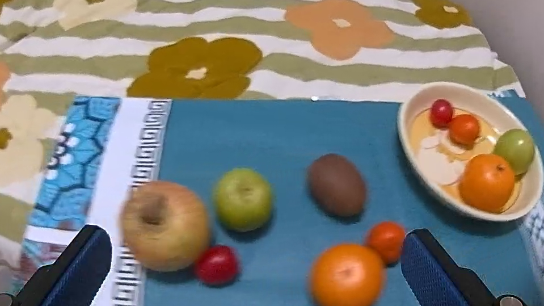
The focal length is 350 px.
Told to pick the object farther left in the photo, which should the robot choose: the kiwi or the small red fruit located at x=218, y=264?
The small red fruit
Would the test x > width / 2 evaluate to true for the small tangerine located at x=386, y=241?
Yes
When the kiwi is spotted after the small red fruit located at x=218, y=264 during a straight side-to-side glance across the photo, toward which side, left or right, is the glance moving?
Right
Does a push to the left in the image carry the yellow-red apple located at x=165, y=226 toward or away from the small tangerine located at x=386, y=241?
Away from
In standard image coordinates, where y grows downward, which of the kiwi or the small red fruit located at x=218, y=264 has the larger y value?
The small red fruit
